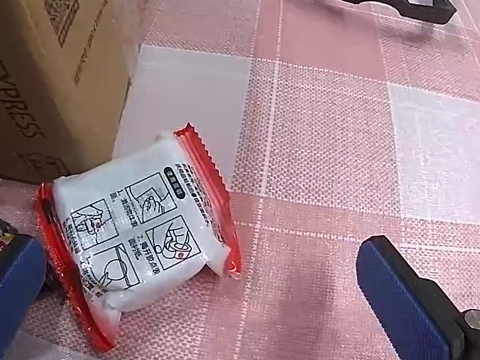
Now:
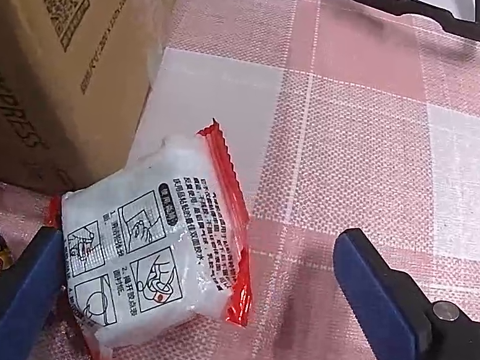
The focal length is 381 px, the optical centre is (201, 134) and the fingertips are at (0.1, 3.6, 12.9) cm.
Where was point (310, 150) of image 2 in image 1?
[280, 129]
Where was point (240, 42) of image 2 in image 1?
[210, 36]
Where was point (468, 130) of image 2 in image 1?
[429, 104]
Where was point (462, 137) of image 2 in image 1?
[423, 111]
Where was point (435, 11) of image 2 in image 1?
out of view
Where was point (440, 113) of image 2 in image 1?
[401, 91]
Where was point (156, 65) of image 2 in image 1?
[134, 60]
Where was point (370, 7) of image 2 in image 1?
out of view
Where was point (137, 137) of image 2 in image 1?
[121, 126]
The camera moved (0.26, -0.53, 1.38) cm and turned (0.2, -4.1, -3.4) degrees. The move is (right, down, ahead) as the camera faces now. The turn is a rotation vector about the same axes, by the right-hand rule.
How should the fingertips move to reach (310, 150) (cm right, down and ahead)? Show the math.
In image 1: (280, 129)
Lens distortion: small
Without the rotation = (280, 129) rotated by (-0.2, 4.1, 3.4) degrees = (309, 136)
Parallax in y = 136 − 150 = -14 px
Pixels from centre = 136 − 134 = 2 px
Depth = (focal length × move down − pixels from centre × move ahead) / parallax = (381 × (-0.53) − 2 × 1.38) / (-14) = (-201.93 − 2.76) / (-14) = -204.69 / (-14) = 14.6 cm
Right of the camera = (x − centre x) × depth / focal length = (310 − 201) × 14.6 / 381 = 4.2 cm
Down from the camera = (y − centre y) × depth / focal length = (150 − 134) × 14.6 / 381 = 0.6 cm
Offset = (right, down, depth) − fingertips = (4.2, 0.6, 14.6) − (0.1, 3.6, 12.9) = (4.1, -3.0, 1.7) cm
Is that point where the fingertips would close? no
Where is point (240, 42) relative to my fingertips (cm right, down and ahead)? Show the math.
In image 1: (210, 36)
Lens distortion: small
Without the rotation = (210, 36) rotated by (-0.2, 4.1, 3.4) degrees = (243, 38)
Parallax in y = 38 − 42 = -4 px, too small to triangulate
Estimated depth ≈ 17.8 cm
Right of the camera = (x − centre x) × depth / focal length = (240 − 201) × 17.8 / 381 = 1.8 cm
Down from the camera = (y − centre y) × depth / focal length = (42 − 134) × 17.8 / 381 = -4.3 cm
Offset = (right, down, depth) − fingertips = (1.8, -4.3, 17.8) − (0.1, 3.6, 12.9) = (1.7, -7.9, 4.9) cm
Is that point where the fingertips would close? no
